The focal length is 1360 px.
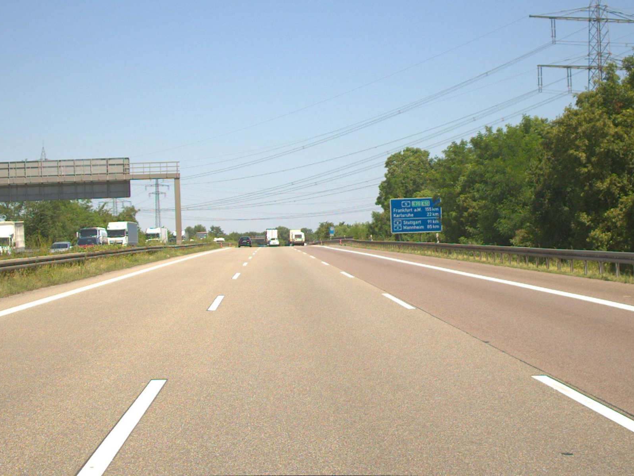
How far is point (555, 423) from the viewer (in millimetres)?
10498

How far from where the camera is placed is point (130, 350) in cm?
1731

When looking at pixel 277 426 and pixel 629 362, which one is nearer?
pixel 277 426

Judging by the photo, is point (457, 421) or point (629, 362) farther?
point (629, 362)

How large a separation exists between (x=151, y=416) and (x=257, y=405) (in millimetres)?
1127

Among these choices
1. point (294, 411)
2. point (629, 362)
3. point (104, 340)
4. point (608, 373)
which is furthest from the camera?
point (104, 340)

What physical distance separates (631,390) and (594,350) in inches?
165

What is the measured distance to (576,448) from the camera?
9279 millimetres

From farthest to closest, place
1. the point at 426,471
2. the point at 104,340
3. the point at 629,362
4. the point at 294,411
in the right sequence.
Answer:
the point at 104,340 → the point at 629,362 → the point at 294,411 → the point at 426,471

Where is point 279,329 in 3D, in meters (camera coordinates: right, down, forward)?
(-0.58, 1.39, 20.84)

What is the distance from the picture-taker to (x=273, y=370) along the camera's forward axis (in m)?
14.7

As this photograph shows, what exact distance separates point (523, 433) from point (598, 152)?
50.4 meters

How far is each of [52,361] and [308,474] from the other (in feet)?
26.3

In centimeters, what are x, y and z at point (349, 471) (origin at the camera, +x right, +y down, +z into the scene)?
(20, 144, 848)

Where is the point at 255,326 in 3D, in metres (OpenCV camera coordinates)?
(-0.98, 1.39, 21.64)

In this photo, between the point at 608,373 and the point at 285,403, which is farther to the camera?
the point at 608,373

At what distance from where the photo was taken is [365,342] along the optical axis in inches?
715

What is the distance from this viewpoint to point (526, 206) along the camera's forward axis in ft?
258

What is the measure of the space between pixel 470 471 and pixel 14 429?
150 inches

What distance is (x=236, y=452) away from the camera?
30.7 feet

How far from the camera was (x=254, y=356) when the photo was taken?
53.7 feet

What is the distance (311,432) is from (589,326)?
1154 centimetres

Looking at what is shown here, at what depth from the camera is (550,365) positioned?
48.9ft
